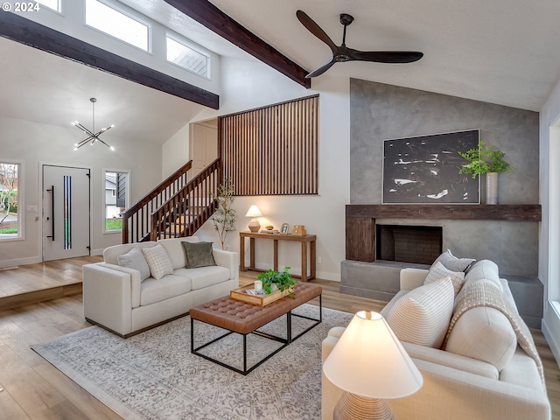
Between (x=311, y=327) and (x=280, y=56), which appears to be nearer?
(x=311, y=327)

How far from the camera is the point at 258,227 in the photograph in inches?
239

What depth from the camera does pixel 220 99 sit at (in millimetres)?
6941

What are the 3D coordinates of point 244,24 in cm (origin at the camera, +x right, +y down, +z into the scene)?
(-43, -226, 386)

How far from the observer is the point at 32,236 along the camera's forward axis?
6152 millimetres

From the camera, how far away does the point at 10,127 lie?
228 inches

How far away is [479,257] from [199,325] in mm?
3579

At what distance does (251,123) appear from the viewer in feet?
21.3

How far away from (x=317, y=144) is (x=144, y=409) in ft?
15.0

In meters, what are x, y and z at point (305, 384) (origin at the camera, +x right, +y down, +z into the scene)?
(0.20, 1.33, 2.41)

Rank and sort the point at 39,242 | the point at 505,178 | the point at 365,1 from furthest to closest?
1. the point at 39,242
2. the point at 505,178
3. the point at 365,1

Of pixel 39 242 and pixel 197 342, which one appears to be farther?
pixel 39 242

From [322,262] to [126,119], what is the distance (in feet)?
16.4

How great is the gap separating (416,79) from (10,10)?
514 cm

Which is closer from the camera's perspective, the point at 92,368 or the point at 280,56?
the point at 92,368

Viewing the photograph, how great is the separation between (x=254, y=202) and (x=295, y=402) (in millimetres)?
4524

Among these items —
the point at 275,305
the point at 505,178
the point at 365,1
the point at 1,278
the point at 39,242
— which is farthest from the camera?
the point at 39,242

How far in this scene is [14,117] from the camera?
19.0 feet

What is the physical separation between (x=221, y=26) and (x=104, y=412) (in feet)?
12.7

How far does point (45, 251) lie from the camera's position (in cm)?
635

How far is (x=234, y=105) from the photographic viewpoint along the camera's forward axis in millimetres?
6711

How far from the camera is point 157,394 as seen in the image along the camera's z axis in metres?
2.28

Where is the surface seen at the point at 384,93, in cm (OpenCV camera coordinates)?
(160, -179, 484)
